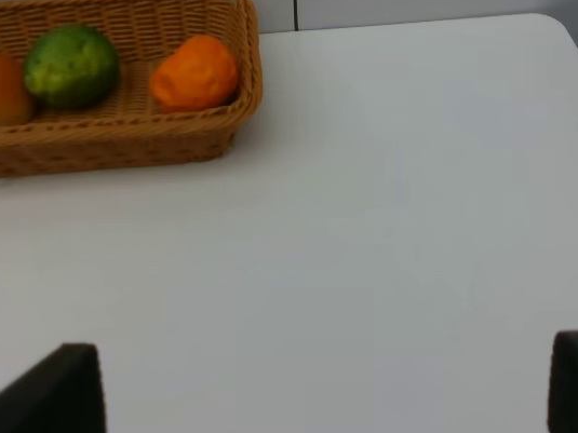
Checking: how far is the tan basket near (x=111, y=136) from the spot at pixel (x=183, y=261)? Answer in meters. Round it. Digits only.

0.11

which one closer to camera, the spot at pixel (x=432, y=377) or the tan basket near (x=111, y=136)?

spot at pixel (x=432, y=377)

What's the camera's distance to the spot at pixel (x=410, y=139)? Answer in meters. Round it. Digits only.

0.57

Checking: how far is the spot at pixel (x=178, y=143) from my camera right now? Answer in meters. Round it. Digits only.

0.52

